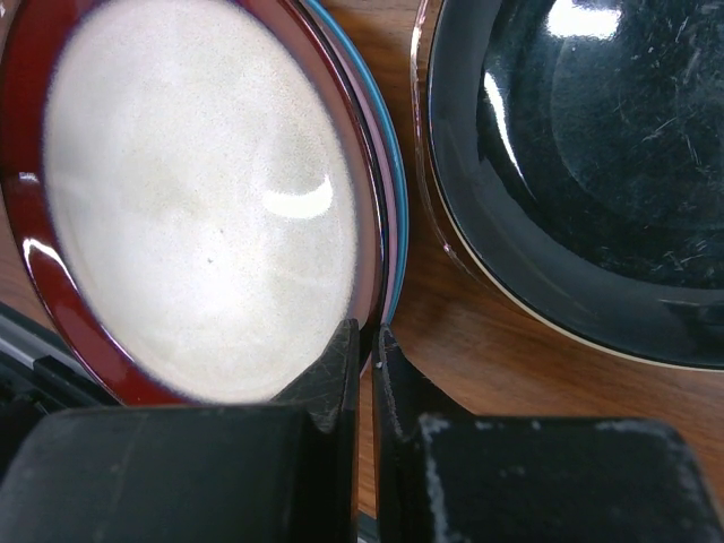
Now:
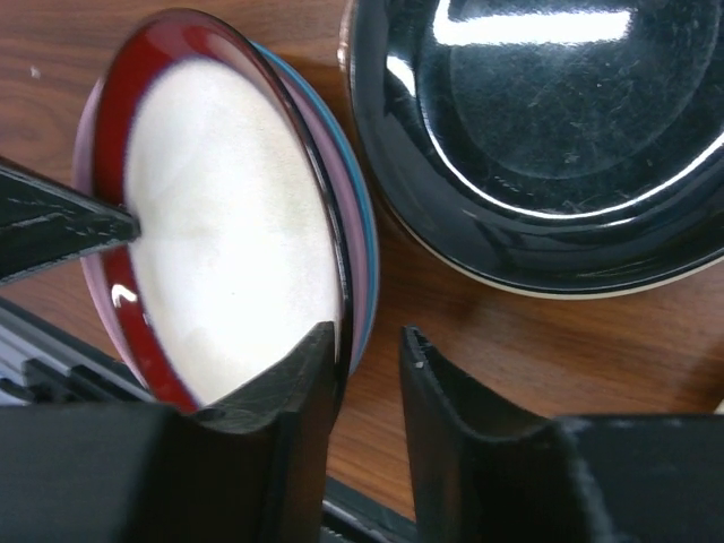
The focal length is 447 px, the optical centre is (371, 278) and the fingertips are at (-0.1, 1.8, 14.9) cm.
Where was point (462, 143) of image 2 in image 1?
[550, 165]
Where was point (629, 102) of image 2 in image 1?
out of view
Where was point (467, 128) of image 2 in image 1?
[561, 149]
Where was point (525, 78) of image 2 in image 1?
[649, 105]
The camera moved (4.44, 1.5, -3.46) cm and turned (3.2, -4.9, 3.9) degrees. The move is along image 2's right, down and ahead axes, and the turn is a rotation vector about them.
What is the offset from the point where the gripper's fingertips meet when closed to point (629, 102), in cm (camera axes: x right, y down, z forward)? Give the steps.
Same point in image 1: out of view, so can't triangulate
Estimated depth ≈ 13.0 cm
Right of the camera = (x − centre x) × depth ÷ focal length = (629 − 371) × 13.0 ÷ 447 = 7.5 cm
Down from the camera = (y − centre y) × depth ÷ focal length = (102 − 278) × 13.0 ÷ 447 = -5.1 cm
From the fingertips = (right, down, depth) − fingertips = (7.5, -5.1, 13.0) − (-0.1, 1.8, 14.9) = (7.6, -6.9, -1.9) cm
Is that point where the fingertips would close? no
